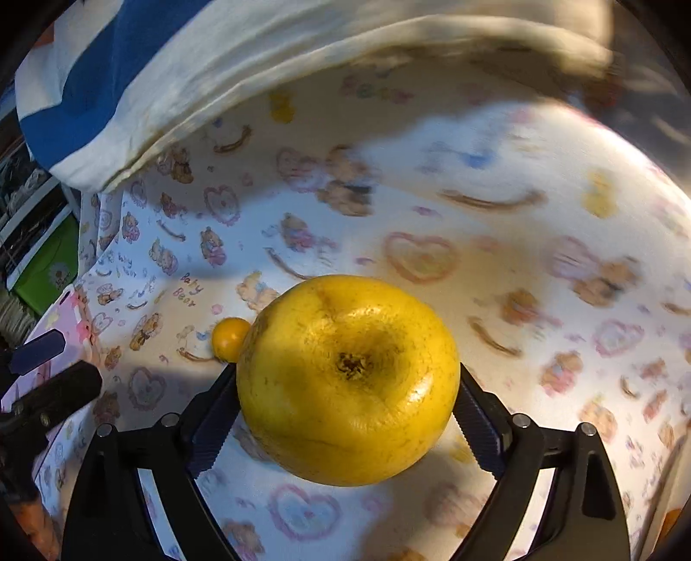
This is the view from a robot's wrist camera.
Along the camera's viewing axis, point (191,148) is 13.3 centimetres out.
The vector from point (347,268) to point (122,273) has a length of 28.1 centimetres.
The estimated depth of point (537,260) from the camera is 9.3 centimetres.
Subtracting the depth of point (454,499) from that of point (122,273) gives 13.8 centimetres.
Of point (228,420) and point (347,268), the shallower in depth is point (228,420).
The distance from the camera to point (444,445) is 11.7 centimetres.
